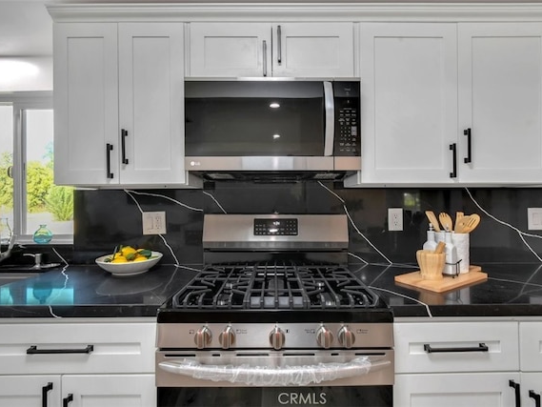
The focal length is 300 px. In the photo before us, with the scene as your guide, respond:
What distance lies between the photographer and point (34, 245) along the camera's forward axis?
5.84 feet

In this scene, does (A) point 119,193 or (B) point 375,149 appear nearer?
(B) point 375,149

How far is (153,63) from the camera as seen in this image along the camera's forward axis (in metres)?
1.43

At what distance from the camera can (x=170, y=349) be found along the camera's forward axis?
40.2 inches

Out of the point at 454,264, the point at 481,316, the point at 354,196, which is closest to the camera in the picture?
the point at 481,316

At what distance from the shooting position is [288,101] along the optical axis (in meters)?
1.33

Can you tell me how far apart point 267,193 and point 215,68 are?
70 centimetres

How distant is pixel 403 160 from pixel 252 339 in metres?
1.05

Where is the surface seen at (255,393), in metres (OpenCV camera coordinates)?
(-0.05, 0.65, 1.01)

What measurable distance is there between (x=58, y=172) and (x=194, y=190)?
643 millimetres

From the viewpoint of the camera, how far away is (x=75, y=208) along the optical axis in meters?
1.75

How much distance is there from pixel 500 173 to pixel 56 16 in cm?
225

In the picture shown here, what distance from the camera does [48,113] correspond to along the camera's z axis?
76.2 inches

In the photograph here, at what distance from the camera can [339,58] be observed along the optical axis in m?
1.42

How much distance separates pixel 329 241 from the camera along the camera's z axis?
1.64 meters

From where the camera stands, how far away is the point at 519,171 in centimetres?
139

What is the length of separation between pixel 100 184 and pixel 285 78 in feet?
3.31

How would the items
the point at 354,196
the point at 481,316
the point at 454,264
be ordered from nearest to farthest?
the point at 481,316 < the point at 454,264 < the point at 354,196

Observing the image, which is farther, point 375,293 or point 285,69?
point 285,69

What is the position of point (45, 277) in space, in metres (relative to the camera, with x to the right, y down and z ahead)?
(-1.10, 0.36, 1.48)

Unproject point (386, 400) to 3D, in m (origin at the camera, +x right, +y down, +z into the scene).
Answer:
(0.40, 0.68, 1.01)

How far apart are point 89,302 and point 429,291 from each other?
4.29ft

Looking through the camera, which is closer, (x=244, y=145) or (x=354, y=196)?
(x=244, y=145)
